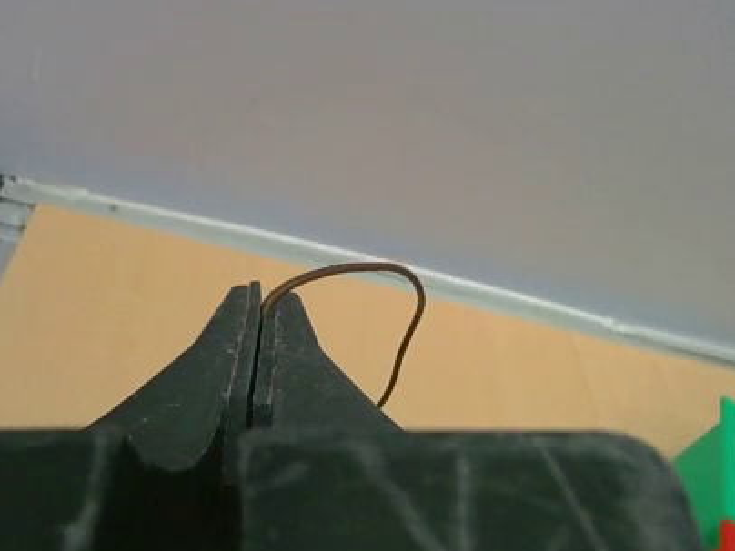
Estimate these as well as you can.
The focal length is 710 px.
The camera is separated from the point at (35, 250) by 53.5 cm.
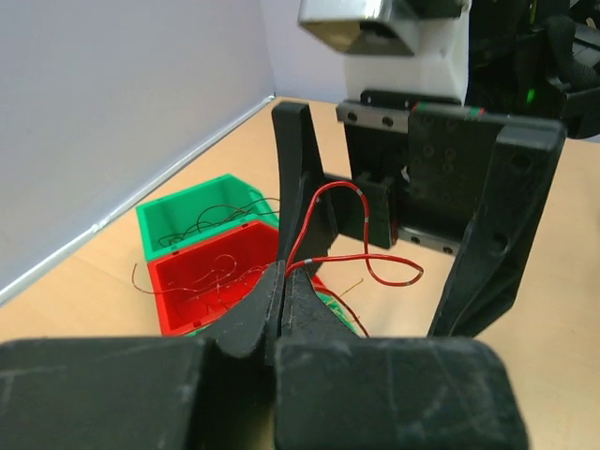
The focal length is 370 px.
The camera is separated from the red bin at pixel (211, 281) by 47.0 cm.
